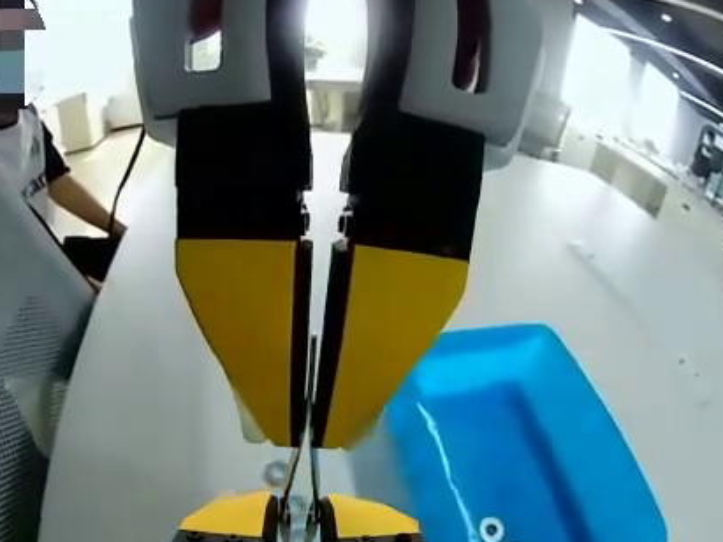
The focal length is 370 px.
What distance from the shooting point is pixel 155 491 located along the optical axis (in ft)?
0.480

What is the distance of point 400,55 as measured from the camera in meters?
0.056

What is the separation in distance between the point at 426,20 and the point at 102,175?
3.161m

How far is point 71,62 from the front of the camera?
8.640 feet

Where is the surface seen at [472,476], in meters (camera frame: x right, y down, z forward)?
(0.068, 0.113, 0.184)

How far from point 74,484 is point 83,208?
0.771 metres

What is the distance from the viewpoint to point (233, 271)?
0.059m

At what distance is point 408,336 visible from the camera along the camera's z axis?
0.066 m

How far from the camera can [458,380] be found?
223 mm

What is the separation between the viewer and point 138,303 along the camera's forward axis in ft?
0.865

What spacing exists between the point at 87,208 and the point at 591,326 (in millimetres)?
952

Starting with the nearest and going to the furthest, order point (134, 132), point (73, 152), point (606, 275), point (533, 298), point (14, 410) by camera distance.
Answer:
point (14, 410) < point (533, 298) < point (606, 275) < point (73, 152) < point (134, 132)

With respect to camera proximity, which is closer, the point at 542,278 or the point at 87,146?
the point at 542,278

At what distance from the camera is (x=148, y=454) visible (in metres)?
0.163

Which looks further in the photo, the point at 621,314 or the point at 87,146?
the point at 87,146

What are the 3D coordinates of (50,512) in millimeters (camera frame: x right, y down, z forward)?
(-164, 125, 113)

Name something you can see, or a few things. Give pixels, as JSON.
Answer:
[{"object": "thin metal tweezers", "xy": [299, 490]}]

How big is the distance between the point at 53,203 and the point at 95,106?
3520 mm
